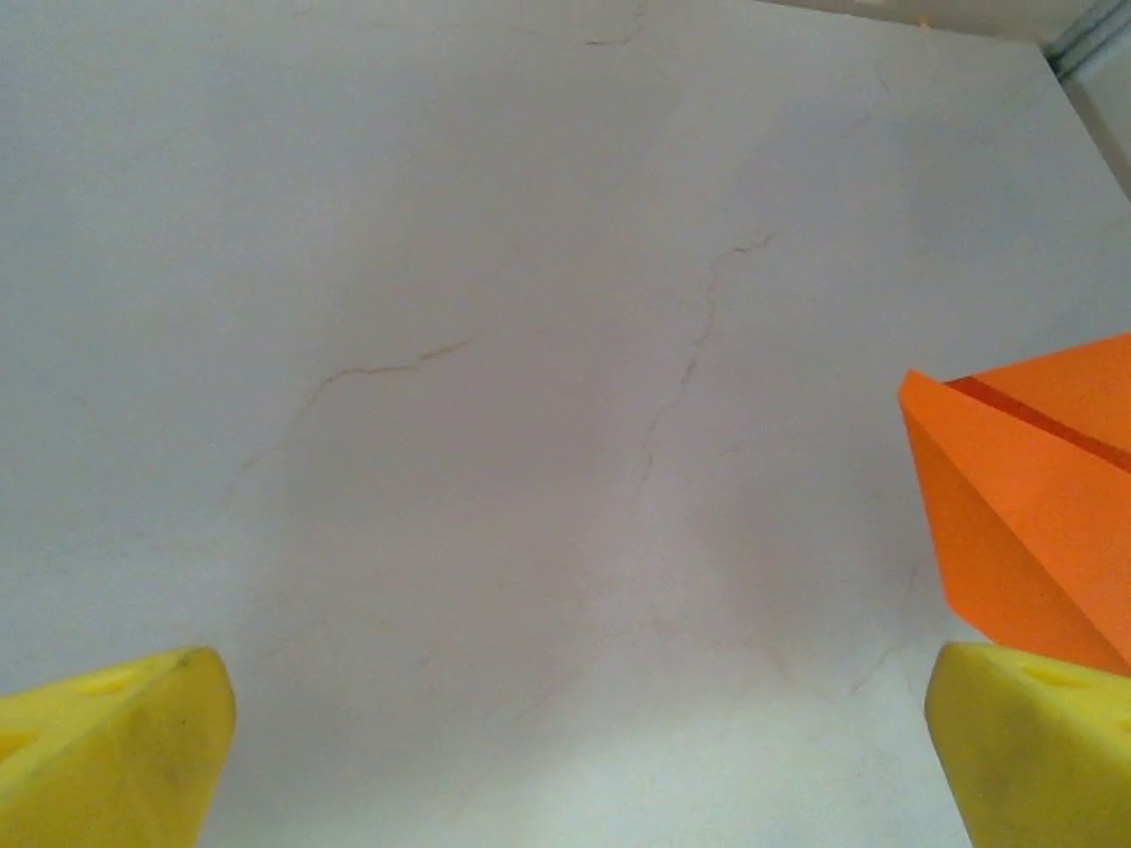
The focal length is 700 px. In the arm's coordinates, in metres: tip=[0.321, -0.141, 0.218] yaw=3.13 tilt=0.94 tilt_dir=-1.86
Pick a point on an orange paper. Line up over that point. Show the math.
Orange paper: at (1018, 446)
Spot straight below the gripper: (395, 727)
Gap right in the picture ≈ 0.215 m
Gap up in the picture ≈ 0.096 m
Picture right, in the arm's axes = (cos(yaw), sin(yaw)) = (cos(3.13), sin(3.13)) = (-1.000, 0.012)
Picture up, in the arm's axes = (-sin(yaw), cos(yaw)) = (-0.012, -1.000)
Move = gap right · picture right + gap up · picture up = 0.215 · (-1.000, 0.012) + 0.096 · (-0.012, -1.000) = (-0.216, -0.093) m
New position = tip + move = (0.321, -0.141) + (-0.216, -0.093) = (0.105, -0.234) m
Length of the move = √((-0.216)² + (-0.093)²) = 0.235 m
Lined up to begin with (within 0.02 m)? 0.235 ≥ 0.02, so no
